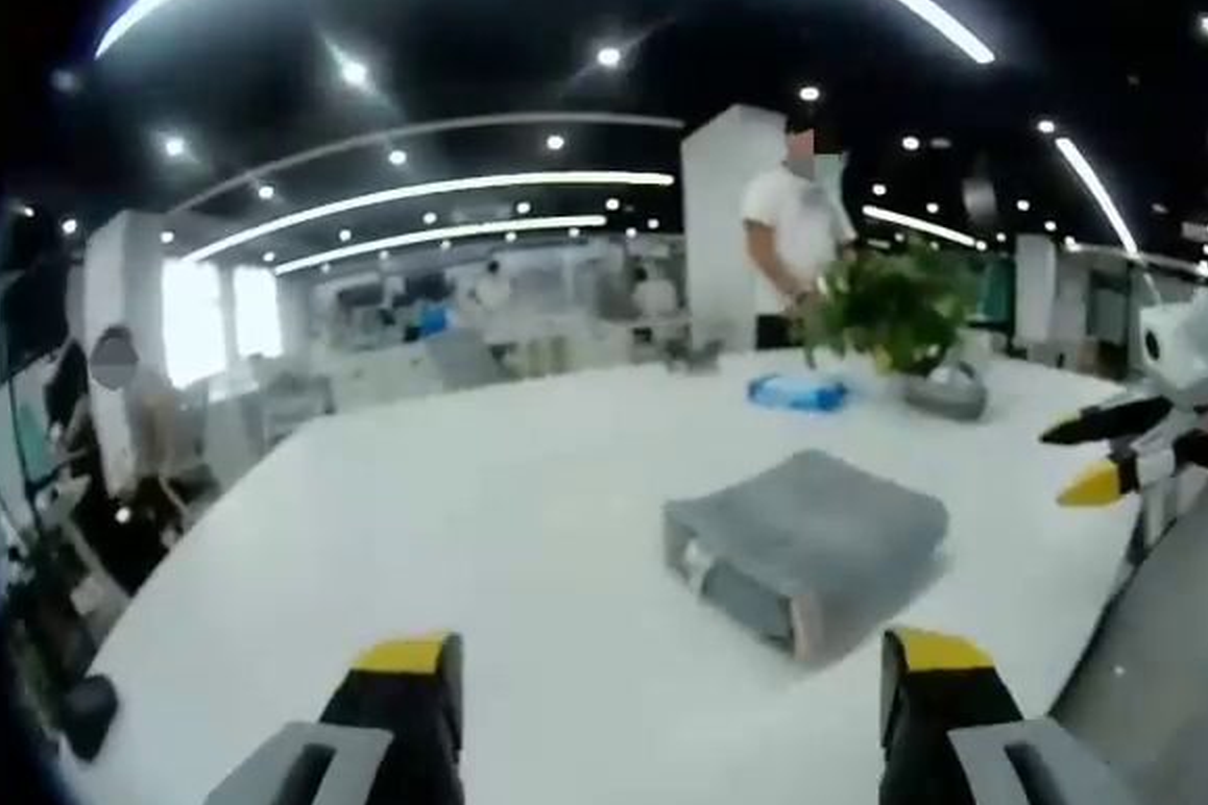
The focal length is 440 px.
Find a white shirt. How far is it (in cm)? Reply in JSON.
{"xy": [806, 222], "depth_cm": 159.7}
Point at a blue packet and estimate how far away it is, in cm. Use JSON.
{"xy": [812, 393], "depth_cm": 73.1}
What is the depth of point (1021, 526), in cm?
33.2
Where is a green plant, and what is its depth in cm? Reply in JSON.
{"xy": [889, 305], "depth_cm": 70.4}
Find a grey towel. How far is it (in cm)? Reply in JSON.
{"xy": [812, 545], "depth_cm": 29.0}
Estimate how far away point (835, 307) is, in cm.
76.7
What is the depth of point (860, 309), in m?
0.739
